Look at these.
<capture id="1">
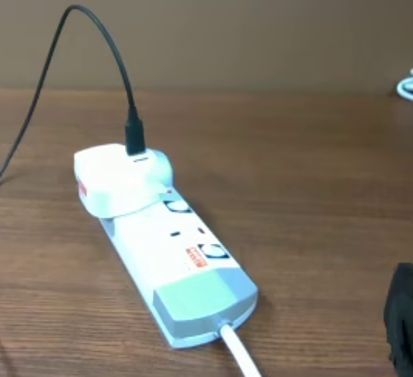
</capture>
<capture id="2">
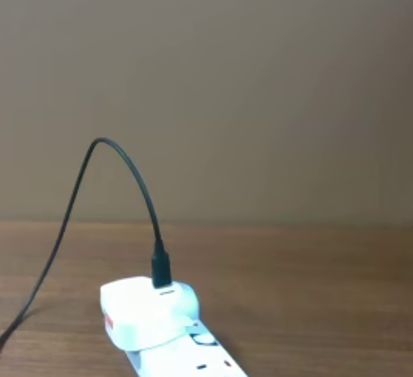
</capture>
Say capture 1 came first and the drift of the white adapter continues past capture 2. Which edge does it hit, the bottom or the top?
The bottom
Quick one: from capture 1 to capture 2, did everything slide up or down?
Down
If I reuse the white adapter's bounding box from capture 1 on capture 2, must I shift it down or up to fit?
Down
